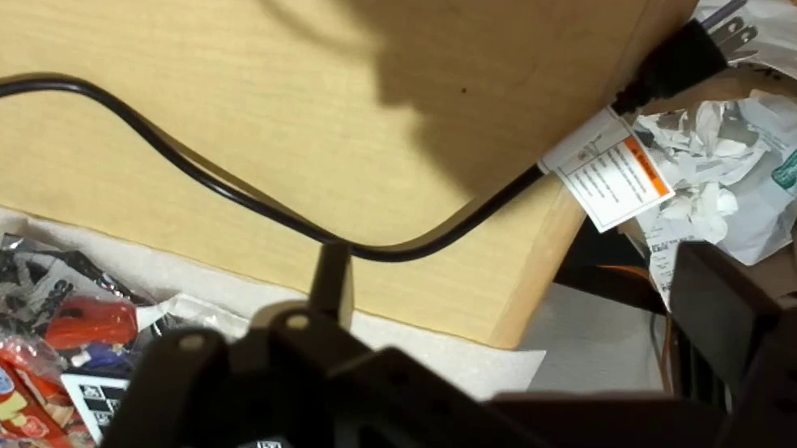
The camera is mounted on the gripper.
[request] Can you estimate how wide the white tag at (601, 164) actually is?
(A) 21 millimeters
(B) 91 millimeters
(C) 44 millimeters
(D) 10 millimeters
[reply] (C) 44 millimeters
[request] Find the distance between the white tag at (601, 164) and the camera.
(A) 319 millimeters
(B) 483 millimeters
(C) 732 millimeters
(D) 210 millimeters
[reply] (A) 319 millimeters
